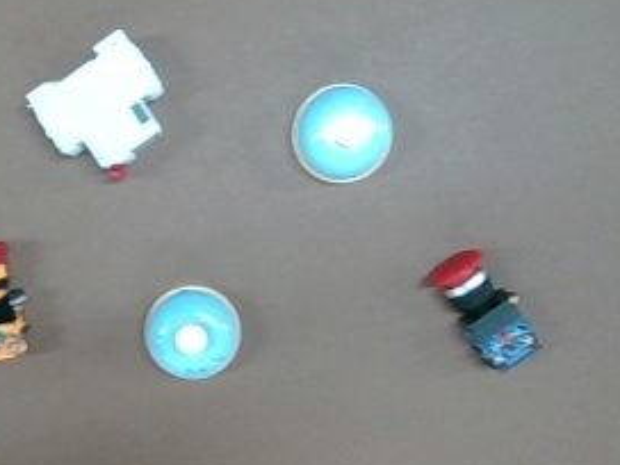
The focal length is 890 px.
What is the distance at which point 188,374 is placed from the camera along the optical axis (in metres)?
0.576

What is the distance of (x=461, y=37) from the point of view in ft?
2.016

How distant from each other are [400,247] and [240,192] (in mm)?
114

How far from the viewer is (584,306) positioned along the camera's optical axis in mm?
627

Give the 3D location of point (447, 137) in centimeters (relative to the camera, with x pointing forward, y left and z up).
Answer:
(61.6, -8.9, 6.1)

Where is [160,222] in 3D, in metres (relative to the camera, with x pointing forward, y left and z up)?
(0.599, 0.102, 0.007)

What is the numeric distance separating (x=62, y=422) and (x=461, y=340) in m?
0.283

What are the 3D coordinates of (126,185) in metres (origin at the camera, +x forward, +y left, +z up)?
(0.596, 0.125, 0.031)

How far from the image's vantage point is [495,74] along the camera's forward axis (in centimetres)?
61.7

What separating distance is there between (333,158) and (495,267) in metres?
0.137

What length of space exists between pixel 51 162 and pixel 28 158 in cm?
1.6

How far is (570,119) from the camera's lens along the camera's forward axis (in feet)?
2.042

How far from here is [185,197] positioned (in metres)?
0.600

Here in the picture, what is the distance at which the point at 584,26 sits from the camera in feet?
2.038

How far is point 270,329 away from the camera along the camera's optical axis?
1.993ft

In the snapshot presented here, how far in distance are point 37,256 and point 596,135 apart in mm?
383

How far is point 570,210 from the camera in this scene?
624 mm

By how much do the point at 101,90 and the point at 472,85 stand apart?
0.244 metres
